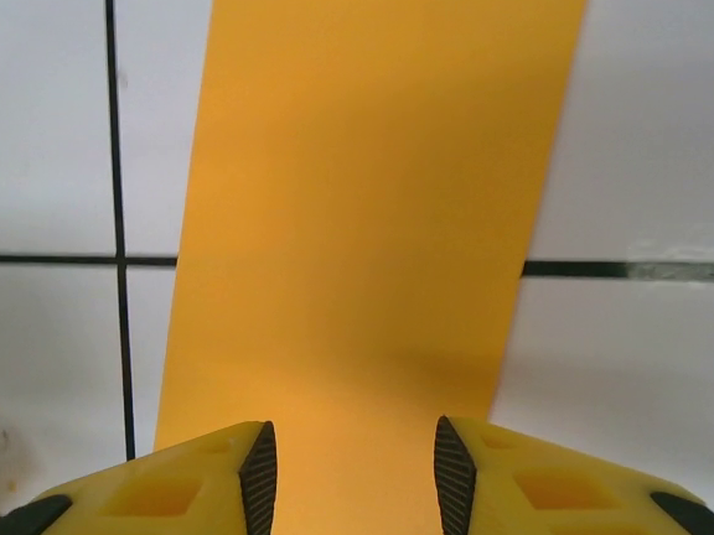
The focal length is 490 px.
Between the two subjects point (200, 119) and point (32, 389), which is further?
point (32, 389)

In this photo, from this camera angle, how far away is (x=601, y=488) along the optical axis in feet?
0.214

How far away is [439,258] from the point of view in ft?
0.387

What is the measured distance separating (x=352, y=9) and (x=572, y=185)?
0.068 m

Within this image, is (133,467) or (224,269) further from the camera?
(224,269)

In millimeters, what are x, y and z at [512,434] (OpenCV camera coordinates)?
(26, 28, 82)

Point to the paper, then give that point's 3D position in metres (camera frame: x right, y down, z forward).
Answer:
[371,209], at (0.004, -0.014, 0.123)

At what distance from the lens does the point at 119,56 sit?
0.146m

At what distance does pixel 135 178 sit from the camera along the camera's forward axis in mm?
148

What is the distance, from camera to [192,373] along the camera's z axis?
0.146 metres

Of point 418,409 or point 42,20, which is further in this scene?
point 42,20

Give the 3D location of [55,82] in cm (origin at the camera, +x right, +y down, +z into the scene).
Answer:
(-9.9, -6.1, 15.6)

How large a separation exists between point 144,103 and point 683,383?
0.514 ft

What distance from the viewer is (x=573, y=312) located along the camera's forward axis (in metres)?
0.109

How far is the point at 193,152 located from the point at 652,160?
0.378 ft

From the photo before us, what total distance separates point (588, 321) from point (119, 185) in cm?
13.7

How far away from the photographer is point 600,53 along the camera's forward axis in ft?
0.336

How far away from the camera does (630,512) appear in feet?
0.196
